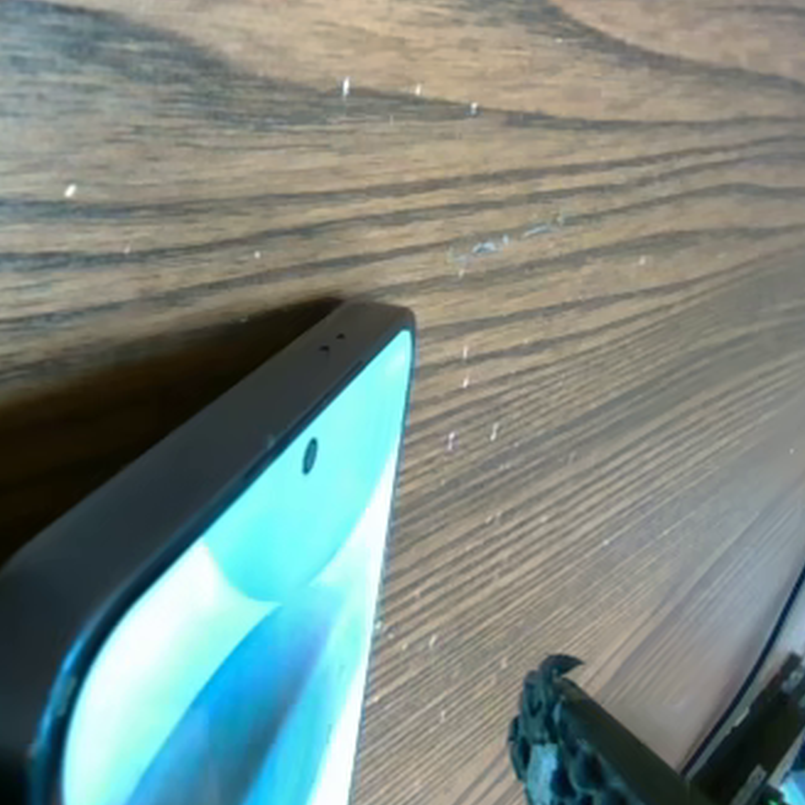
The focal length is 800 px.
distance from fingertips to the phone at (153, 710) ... 41 millimetres
